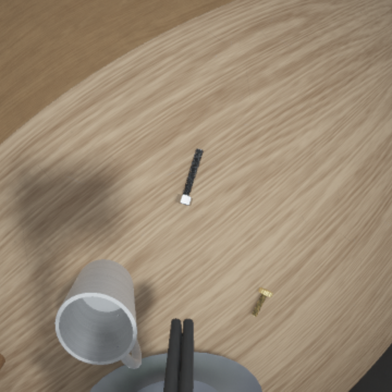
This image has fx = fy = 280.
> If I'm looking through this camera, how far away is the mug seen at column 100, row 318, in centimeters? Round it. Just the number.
28
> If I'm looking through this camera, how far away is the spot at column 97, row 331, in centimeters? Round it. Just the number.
24
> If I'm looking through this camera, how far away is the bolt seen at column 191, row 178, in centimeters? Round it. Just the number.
31
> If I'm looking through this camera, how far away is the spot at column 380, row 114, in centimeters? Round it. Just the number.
39
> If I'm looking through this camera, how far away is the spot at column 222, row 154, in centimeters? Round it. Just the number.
33
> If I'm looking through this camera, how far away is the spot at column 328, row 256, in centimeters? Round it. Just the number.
37
